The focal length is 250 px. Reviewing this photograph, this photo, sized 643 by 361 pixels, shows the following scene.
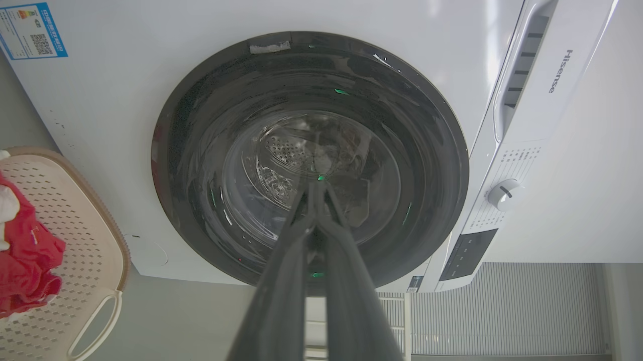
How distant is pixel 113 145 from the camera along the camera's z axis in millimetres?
410

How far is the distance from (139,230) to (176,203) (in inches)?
7.81

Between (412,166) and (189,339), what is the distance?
1005 mm

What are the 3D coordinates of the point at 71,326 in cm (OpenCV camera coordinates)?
(-40.0, 25.2, 37.1)

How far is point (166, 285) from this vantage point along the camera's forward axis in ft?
2.496

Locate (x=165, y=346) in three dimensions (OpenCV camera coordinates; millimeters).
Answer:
(-486, 551, 748)

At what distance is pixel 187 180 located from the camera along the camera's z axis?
40.1 centimetres

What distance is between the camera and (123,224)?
0.524 meters

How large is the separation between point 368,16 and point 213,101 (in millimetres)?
219

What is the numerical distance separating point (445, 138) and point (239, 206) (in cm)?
36.1

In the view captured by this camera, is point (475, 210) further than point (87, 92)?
Yes

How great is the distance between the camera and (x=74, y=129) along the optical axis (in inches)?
15.82

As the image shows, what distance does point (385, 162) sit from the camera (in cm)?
39.5

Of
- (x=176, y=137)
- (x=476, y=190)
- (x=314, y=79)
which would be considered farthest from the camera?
(x=476, y=190)

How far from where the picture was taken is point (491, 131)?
355mm

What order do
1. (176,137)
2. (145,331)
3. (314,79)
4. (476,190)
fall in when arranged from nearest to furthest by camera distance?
(314,79)
(176,137)
(476,190)
(145,331)

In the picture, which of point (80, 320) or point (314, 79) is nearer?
point (314, 79)

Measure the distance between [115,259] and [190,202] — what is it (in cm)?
18.5

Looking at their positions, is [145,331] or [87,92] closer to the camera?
[87,92]

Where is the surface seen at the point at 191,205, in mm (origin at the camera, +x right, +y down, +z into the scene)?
(-222, 59, 425)

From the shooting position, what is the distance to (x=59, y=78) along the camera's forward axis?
1.163ft

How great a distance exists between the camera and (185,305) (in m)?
0.860

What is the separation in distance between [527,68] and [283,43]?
12.17 inches
